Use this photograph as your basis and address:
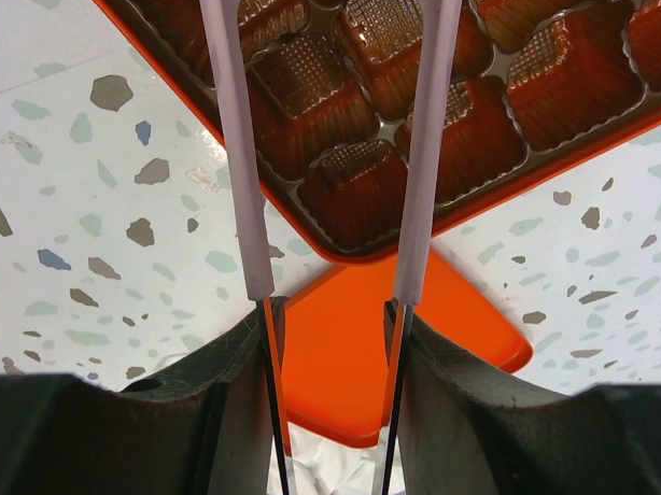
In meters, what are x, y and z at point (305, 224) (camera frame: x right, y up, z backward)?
(-0.010, 0.009, -0.169)

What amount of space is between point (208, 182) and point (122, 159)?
0.04m

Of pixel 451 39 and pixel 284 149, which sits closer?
pixel 451 39

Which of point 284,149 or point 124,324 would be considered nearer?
point 284,149

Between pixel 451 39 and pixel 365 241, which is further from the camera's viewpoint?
pixel 365 241

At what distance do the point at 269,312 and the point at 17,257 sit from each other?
0.662 ft

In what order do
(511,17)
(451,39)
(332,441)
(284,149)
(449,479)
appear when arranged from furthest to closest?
1. (332,441)
2. (284,149)
3. (511,17)
4. (451,39)
5. (449,479)

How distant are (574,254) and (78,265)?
305 mm

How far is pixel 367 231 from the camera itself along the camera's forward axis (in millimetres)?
187

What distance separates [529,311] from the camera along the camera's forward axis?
0.30 m

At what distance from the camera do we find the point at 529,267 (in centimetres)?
27.5

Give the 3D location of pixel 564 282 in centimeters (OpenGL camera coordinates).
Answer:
(16.1, -2.4, -28.6)

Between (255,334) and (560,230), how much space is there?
0.730 feet

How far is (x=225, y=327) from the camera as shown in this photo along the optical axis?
11.45 inches

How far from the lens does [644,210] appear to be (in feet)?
0.82

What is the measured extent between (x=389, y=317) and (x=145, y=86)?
145 millimetres

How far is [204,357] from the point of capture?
88 millimetres

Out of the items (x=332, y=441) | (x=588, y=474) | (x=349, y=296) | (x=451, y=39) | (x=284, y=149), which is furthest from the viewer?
(x=332, y=441)

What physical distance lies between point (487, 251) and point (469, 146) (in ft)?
0.33

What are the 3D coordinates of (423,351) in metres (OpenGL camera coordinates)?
(0.020, -0.023, -0.092)

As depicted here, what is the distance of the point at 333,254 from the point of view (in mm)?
179

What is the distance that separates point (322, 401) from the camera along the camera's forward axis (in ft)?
1.15

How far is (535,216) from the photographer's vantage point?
0.25m
